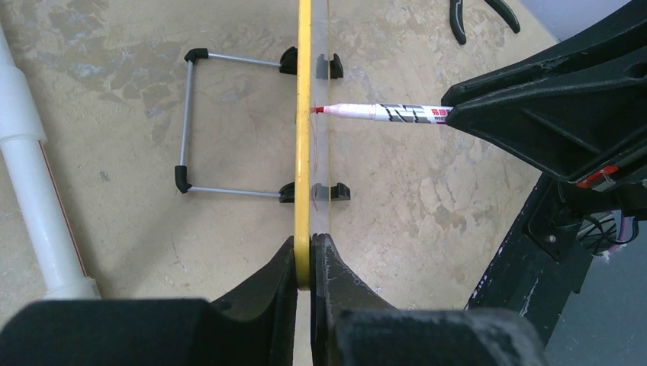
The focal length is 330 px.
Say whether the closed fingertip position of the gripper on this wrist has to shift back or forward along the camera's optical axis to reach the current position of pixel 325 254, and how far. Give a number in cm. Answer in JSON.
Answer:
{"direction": "back", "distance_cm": 3.3}

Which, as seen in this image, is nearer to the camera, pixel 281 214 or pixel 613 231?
pixel 281 214

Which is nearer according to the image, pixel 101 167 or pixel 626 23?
pixel 626 23

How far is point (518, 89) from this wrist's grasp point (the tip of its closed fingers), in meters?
0.129

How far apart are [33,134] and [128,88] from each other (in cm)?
8.9

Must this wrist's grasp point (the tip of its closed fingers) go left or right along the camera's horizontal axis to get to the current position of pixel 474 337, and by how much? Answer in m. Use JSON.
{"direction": "right", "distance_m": 0.022}

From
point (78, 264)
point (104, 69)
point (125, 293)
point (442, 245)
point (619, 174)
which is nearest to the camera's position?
point (619, 174)

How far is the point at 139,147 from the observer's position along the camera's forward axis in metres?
0.309

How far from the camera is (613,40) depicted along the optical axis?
158mm

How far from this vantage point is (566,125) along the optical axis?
171 mm

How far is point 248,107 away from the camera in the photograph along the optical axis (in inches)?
13.84

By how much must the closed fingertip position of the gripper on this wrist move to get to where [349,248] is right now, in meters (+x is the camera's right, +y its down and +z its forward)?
(0.031, 0.042, 0.202)

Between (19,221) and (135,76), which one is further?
(135,76)

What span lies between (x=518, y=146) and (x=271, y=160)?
0.763 ft

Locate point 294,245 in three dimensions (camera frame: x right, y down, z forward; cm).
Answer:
(-1.3, 2.2, 12.4)

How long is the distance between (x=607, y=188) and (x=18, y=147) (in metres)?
0.408

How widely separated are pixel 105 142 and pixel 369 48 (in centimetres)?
31.7

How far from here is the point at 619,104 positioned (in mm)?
157

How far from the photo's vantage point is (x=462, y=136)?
0.434 metres

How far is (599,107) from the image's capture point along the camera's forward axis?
0.160m

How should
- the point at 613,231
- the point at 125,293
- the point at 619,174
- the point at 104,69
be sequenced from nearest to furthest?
the point at 619,174 < the point at 125,293 < the point at 104,69 < the point at 613,231

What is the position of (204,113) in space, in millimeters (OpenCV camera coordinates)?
(-128, -74, 335)

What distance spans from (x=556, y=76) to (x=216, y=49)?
318mm

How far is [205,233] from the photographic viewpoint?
0.309m

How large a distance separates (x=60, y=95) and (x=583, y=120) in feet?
1.325

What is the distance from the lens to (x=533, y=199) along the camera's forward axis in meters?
0.443

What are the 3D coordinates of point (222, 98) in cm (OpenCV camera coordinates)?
(-11.2, -9.2, 34.5)
